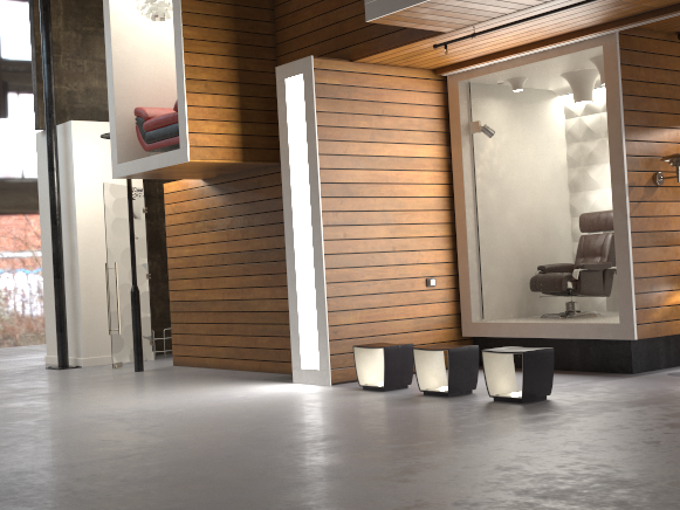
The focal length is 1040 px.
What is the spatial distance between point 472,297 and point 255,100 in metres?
3.01

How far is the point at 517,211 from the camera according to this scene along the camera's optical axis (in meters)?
11.2

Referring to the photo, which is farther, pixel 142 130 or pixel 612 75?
pixel 142 130

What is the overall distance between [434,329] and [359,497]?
5794 millimetres

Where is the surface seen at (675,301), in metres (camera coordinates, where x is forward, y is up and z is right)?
(9.64, -0.42, 3.02)

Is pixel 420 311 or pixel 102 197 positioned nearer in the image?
pixel 420 311

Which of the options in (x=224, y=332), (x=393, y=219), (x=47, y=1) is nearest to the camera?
(x=393, y=219)

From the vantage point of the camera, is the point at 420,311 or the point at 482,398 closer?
the point at 482,398

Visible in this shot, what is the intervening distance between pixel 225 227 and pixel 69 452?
551cm

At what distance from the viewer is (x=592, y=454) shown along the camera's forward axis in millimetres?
5694

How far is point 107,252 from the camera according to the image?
12.6 meters

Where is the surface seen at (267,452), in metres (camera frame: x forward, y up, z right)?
(6.18, -1.18, -0.44)

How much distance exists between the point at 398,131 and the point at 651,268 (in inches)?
107

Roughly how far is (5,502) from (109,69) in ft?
23.5

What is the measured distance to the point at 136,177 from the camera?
11.3m

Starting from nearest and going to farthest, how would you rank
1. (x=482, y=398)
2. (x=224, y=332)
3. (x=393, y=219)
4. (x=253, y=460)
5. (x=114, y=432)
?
1. (x=253, y=460)
2. (x=114, y=432)
3. (x=482, y=398)
4. (x=393, y=219)
5. (x=224, y=332)

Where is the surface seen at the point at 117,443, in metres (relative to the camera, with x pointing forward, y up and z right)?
(6.73, -1.25, -1.46)

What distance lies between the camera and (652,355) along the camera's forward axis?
31.7 ft

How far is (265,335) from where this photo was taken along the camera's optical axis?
11.2 m

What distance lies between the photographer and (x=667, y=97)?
9715 mm

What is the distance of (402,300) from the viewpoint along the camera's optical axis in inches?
405

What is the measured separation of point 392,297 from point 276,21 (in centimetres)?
318

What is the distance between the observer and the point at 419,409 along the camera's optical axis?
7.74 metres
